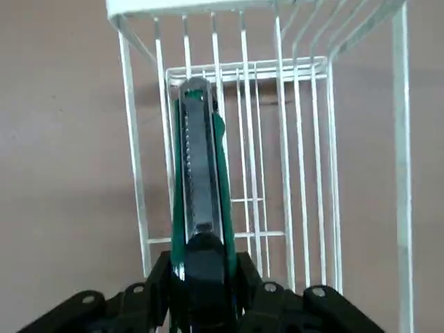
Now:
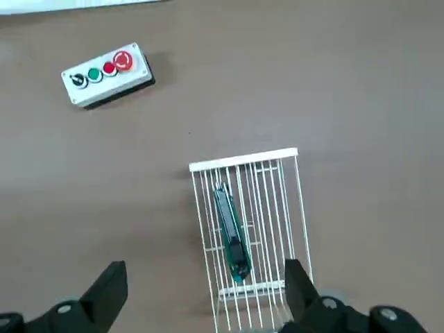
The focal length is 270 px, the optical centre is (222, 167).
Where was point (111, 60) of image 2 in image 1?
out of view
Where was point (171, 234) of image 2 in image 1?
[112, 210]
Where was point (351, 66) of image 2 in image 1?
out of view
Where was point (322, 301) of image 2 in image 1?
on the gripper
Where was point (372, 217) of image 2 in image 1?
out of view
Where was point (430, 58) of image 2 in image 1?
out of view
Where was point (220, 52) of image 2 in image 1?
out of view
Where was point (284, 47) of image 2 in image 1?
out of view
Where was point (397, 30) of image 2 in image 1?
out of view
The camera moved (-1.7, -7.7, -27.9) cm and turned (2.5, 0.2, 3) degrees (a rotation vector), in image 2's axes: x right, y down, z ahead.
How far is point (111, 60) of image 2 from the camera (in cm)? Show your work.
In image 1: out of view, so can't triangulate
Depth by eye ≈ 53.1 cm
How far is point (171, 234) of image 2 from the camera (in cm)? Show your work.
In image 1: (112, 210)
Lens distortion: small
Corrected for the turn = (112, 210) rotated by (-2.5, -0.2, -3) degrees = (113, 228)
Parallax in x = 113 − 171 = -58 px
Pixels from centre = 113 − 222 = -109 px
Depth = (focal length × move right − pixels from centre × move ahead) ÷ parallax = (270 × (-1.7) − (-109) × (-27.9)) ÷ (-58) = (-459 − 3041.1) ÷ (-58) = -3500.1 ÷ (-58) = 60.3 cm
